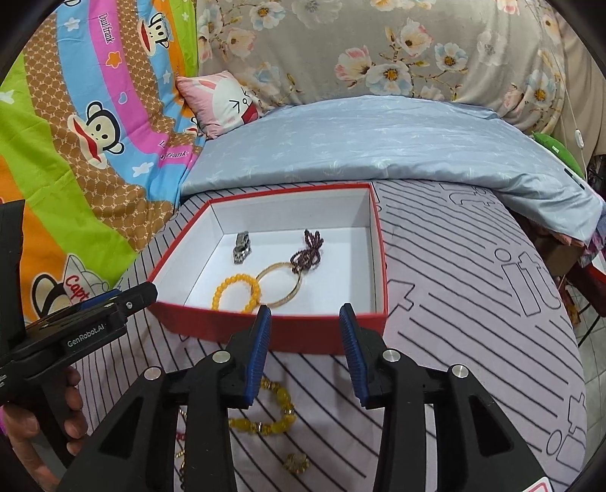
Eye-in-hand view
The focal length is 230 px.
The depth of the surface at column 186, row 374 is 7.0cm.
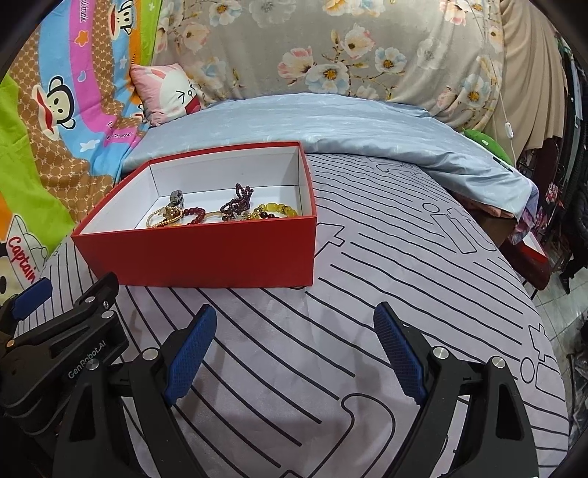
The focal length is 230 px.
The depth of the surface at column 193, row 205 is 28.3cm.
